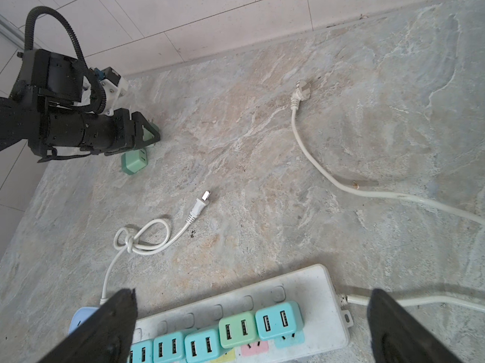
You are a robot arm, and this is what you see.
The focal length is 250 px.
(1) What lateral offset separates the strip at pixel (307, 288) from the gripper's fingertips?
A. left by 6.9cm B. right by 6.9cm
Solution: B
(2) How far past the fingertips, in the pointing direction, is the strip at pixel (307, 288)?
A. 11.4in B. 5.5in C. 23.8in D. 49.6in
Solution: B
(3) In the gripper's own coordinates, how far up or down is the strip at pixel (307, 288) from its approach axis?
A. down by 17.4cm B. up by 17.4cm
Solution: A
